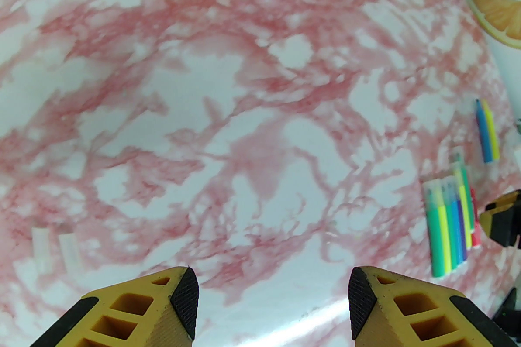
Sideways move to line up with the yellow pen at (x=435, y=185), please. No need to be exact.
It's 22 centimeters to the right.

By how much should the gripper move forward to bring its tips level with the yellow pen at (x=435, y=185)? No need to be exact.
Estimated 19 centimeters.

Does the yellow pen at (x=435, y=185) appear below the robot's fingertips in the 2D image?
No.

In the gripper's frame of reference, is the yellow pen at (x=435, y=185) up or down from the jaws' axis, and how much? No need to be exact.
You'd move 12 centimeters down.

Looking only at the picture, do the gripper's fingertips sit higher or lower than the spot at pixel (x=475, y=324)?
In the picture, the gripper's fingertips appear higher than the spot at pixel (x=475, y=324).

